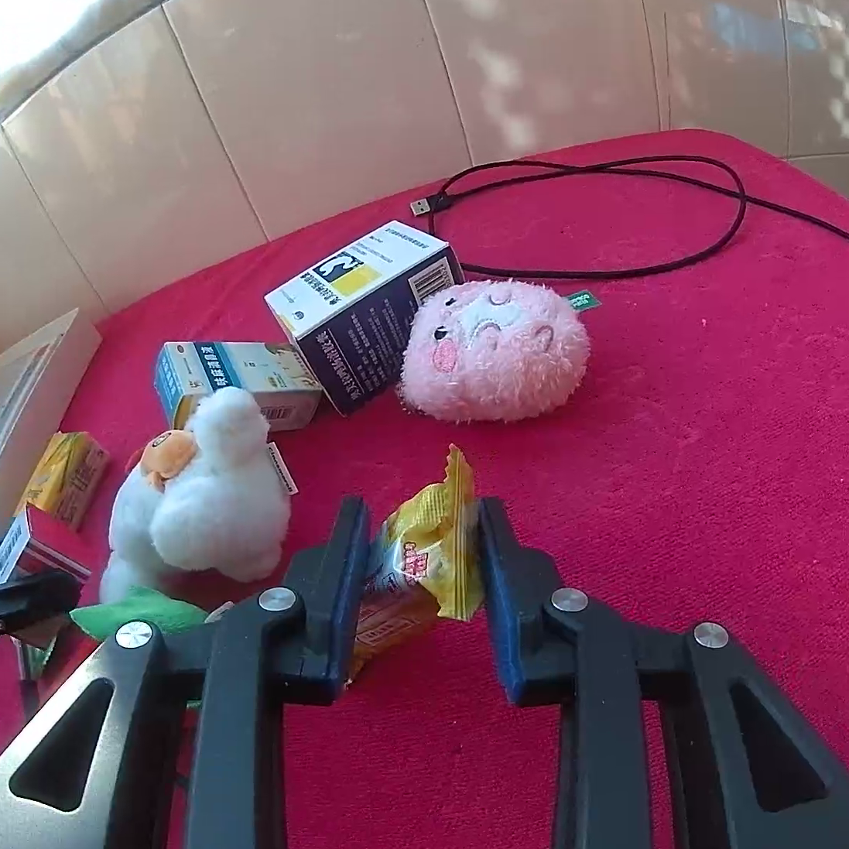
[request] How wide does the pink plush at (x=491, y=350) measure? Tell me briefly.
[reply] I'd put it at 7.0 centimetres.
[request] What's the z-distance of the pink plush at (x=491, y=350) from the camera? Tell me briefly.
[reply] Depth: 16.5 centimetres.
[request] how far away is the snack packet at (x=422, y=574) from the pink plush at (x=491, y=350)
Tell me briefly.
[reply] I'd say 9.4 centimetres.
